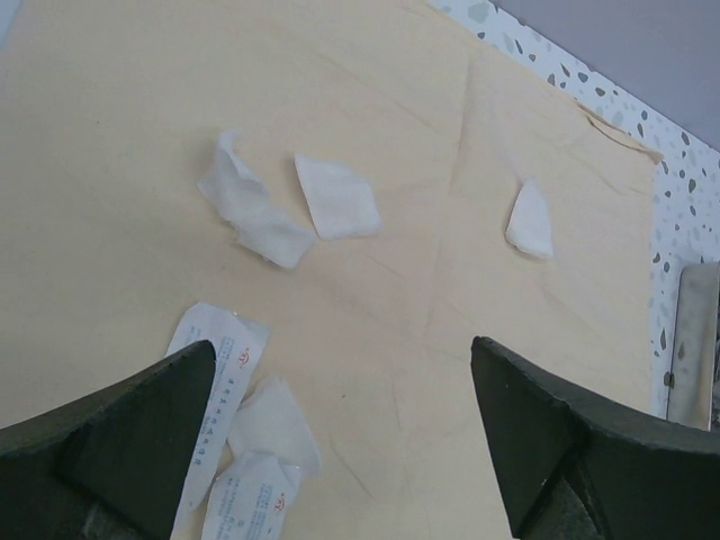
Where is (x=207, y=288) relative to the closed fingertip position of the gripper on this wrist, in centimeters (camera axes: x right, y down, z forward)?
(-9.1, -1.5, 12.3)

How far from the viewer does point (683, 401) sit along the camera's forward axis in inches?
19.32

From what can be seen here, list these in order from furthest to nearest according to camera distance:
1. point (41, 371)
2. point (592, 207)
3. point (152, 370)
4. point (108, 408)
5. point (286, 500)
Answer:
point (592, 207)
point (286, 500)
point (41, 371)
point (152, 370)
point (108, 408)

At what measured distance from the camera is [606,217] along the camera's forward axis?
0.480 m

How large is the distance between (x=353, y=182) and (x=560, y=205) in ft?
0.798

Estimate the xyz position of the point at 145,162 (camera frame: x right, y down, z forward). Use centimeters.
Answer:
(-13.5, -6.8, 26.5)

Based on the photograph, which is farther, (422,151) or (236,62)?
(422,151)

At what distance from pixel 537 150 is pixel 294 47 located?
256mm

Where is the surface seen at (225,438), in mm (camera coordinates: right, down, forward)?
(-85, 99, 262)

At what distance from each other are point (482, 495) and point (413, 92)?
0.337 m

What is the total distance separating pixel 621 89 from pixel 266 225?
0.503 meters

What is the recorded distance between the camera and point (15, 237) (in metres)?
0.230

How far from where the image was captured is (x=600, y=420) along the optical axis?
0.079m

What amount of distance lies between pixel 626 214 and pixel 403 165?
304 mm

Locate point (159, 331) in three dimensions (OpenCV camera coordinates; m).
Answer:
(-0.122, 0.034, 0.256)

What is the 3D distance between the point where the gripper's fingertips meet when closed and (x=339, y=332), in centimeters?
16.2

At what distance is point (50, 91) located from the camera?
247 mm

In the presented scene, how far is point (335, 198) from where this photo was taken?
308mm

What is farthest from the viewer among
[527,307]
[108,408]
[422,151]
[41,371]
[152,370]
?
[527,307]

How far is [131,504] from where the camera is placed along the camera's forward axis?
0.093 metres

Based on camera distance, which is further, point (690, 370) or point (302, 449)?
point (690, 370)

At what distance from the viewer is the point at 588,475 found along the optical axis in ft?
0.245

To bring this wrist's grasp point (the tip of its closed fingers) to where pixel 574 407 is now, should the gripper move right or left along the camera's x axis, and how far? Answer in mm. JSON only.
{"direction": "right", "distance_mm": 49}

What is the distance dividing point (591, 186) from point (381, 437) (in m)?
0.353

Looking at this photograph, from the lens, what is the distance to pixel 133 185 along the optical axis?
10.24 inches

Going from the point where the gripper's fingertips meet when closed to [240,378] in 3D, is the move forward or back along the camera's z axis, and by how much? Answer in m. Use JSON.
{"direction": "forward", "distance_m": 0.119}

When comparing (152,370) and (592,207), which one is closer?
(152,370)
